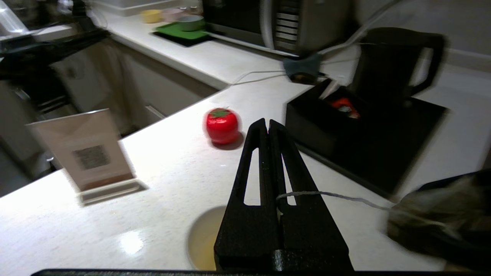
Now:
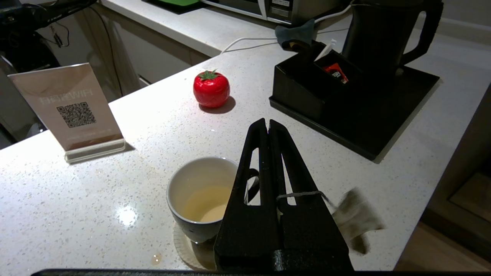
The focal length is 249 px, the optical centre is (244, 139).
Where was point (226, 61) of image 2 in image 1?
[236, 94]
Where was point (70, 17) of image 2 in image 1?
[82, 51]
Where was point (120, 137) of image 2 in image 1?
[133, 176]
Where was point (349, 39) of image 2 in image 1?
[357, 76]
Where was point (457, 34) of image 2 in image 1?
[461, 63]
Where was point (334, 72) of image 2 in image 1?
[344, 107]
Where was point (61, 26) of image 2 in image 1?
[75, 59]
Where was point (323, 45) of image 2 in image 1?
[331, 79]
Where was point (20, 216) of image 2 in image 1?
[34, 263]
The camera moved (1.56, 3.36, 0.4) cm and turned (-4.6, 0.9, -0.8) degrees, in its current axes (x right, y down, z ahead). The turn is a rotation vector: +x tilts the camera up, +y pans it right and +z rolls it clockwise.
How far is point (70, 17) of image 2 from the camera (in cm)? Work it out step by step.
Same point in image 1: (82, 51)
Lens distortion: small
With the camera's turn undone = (82, 51) rotated by (4.6, -0.9, 0.8) degrees = (72, 24)
Parallax in y = 24 - 17 = 7 px, too small to triangulate
Depth ≈ 133.8 cm
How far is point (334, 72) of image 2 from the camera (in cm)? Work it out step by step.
Same point in image 1: (344, 107)
Lens distortion: small
With the camera's turn undone = (344, 107) rotated by (4.6, -0.9, 0.8) degrees = (341, 88)
Parallax in y = 88 - 72 = 16 px
Pixels from centre = 88 - 139 = -51 px
Depth = (focal length × move down - pixels from centre × move ahead) / parallax = (249 × 3.36 - (-51) × 0.4) / 16 = (836.64 - (-20.4)) / 16 = 857.04 / 16 = 53.6 cm
